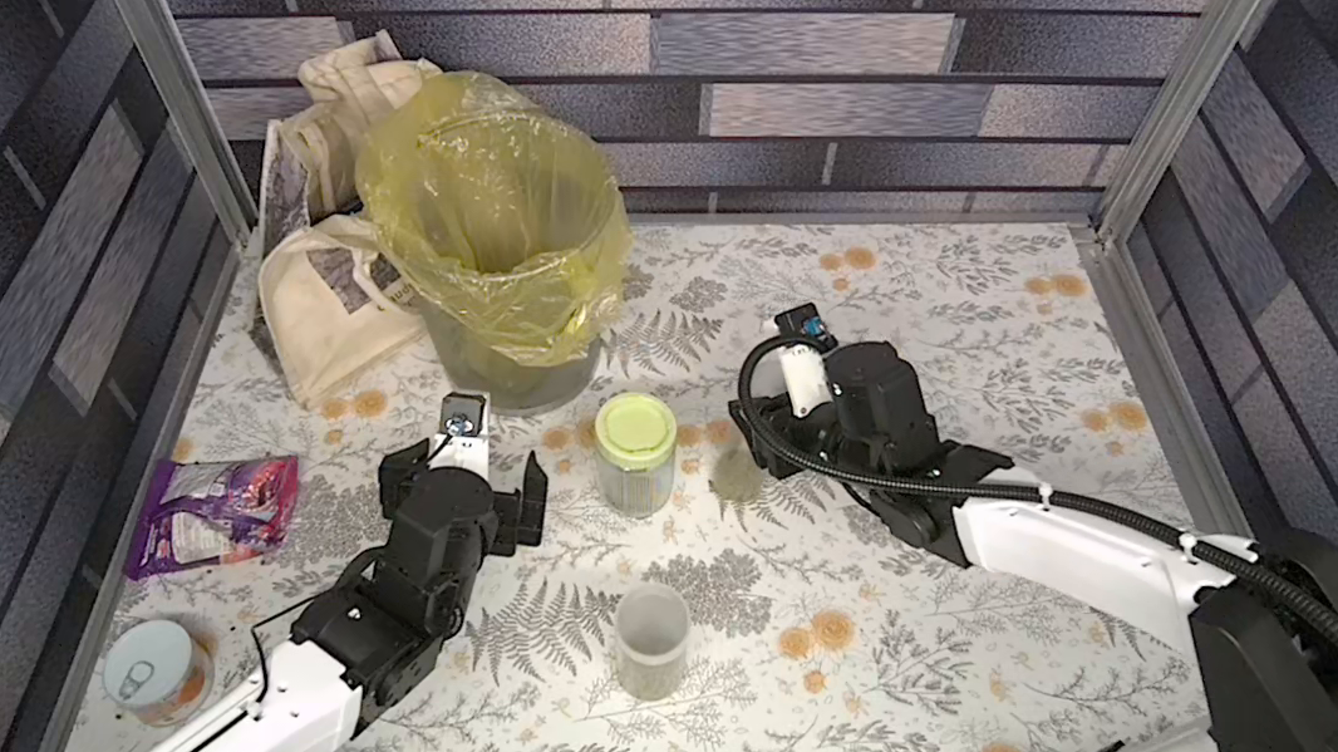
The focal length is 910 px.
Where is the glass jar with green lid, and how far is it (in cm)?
(639, 432), 87.3 cm
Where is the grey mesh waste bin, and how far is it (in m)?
(497, 381), 1.042 m
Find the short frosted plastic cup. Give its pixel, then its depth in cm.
(652, 619), 76.6 cm
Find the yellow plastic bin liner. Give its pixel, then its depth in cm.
(496, 211), 102.2 cm
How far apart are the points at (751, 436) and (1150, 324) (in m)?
0.69
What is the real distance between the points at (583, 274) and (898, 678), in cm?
48.1
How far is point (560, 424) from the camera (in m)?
1.04
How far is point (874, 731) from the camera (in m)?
0.83
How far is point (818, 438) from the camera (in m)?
0.77
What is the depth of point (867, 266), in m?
1.19
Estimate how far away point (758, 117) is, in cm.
115.8
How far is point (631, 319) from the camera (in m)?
1.13
